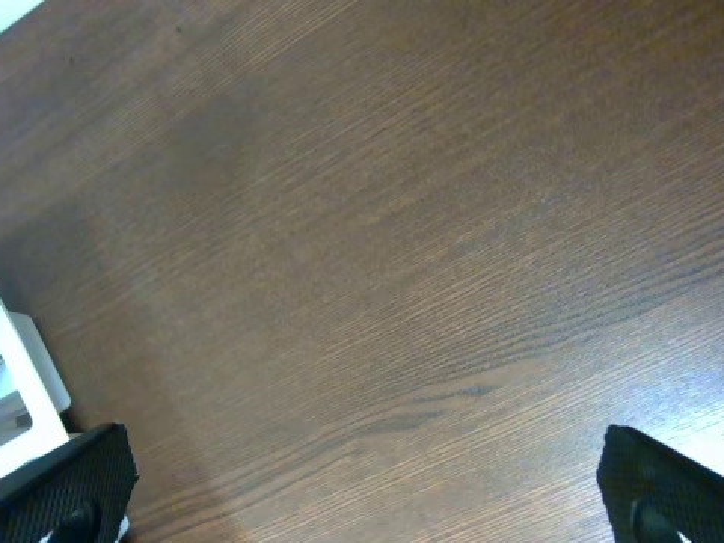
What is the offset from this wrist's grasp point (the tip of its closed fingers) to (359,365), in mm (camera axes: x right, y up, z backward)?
(-1, -30, -239)

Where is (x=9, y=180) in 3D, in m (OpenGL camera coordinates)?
(-0.281, 0.073, -0.385)

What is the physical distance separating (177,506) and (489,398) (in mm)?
239

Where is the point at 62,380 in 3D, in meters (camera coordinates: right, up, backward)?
(-0.231, -0.084, -0.374)

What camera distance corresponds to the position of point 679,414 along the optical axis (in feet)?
0.979

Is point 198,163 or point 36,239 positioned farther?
point 36,239

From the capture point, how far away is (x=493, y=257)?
12.57 inches

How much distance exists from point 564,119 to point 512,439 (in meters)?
0.209

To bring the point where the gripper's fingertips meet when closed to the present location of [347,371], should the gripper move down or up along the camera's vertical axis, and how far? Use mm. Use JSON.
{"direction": "down", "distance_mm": 34}

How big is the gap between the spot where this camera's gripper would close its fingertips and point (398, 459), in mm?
252

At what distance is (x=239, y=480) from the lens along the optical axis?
13.72 inches

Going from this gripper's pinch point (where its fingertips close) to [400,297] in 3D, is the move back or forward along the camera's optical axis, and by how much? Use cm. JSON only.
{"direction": "forward", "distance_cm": 23.5}

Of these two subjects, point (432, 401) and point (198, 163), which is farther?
point (198, 163)

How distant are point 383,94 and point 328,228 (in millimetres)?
99

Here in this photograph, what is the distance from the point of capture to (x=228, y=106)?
35.4 centimetres

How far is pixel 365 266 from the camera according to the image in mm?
334

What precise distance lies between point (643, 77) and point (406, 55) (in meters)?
0.151

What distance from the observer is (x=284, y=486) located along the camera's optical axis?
0.342 metres

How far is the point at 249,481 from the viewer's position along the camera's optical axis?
13.66 inches

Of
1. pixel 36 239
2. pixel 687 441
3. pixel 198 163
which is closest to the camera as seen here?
pixel 687 441

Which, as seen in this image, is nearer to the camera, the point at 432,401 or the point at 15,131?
the point at 432,401

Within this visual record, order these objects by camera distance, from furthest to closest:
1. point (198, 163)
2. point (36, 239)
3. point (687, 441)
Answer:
1. point (36, 239)
2. point (198, 163)
3. point (687, 441)

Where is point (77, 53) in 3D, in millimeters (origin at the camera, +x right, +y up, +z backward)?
(-221, 170, -376)

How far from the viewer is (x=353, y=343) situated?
0.335 metres

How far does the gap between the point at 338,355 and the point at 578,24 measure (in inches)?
10.52

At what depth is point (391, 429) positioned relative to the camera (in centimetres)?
33.0

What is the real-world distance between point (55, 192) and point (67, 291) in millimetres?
78
